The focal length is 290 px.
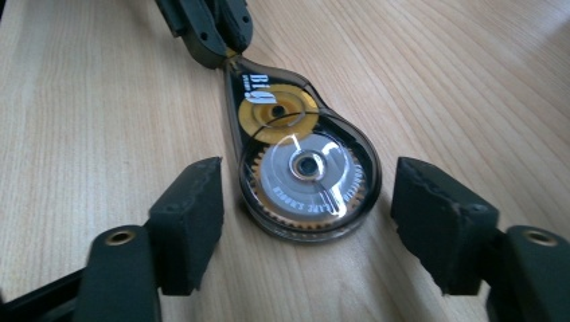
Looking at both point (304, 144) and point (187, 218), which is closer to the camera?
point (187, 218)

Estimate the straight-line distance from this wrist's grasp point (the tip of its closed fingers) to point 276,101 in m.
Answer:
0.032

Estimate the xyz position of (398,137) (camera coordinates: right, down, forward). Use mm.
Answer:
(48, -10, 123)

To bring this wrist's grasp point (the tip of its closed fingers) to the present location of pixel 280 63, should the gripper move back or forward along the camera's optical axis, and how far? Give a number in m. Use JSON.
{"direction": "forward", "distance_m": 0.034}

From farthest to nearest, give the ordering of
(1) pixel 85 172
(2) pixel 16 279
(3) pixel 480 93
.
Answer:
(3) pixel 480 93, (1) pixel 85 172, (2) pixel 16 279

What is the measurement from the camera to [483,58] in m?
0.148

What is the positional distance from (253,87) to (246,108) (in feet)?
0.034

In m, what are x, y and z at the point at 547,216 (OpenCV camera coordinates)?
(0.096, 0.020, 0.105)

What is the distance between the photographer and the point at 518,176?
0.114 meters

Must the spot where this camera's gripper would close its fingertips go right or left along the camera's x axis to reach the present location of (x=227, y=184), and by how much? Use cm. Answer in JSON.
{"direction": "left", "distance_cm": 3.0}

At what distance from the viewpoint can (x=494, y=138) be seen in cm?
12.3

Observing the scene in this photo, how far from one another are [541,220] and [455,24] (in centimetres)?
11.4

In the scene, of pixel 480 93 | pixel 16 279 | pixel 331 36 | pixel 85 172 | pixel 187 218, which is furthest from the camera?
pixel 331 36

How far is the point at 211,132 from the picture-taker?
124 millimetres

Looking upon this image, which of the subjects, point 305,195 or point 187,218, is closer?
point 187,218

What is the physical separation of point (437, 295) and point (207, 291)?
0.073 meters

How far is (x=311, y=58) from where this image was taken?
0.486 feet

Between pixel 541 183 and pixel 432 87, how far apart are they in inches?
2.29

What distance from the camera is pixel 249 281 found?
0.094 m

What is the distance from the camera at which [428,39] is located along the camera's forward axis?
0.156m

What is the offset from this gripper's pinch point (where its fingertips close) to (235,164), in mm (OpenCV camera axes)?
(-28, -5, 4)

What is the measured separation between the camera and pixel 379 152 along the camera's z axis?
0.392 ft

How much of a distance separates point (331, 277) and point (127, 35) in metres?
0.159

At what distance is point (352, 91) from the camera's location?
0.136 m

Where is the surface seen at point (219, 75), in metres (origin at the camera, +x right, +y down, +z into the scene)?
(-0.031, -0.041, 0.142)

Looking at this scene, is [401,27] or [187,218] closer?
[187,218]
